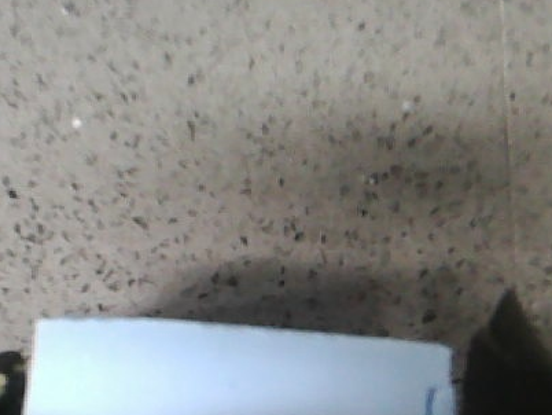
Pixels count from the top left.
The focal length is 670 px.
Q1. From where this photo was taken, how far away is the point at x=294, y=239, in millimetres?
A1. 160 mm.

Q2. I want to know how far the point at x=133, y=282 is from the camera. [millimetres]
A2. 157 mm.

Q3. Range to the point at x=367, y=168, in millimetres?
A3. 164 mm.

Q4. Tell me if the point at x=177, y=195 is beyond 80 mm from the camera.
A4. Yes.

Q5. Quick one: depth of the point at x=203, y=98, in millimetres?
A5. 168 mm.

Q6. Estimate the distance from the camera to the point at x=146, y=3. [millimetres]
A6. 173 mm.

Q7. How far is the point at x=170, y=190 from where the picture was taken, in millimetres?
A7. 162 mm.

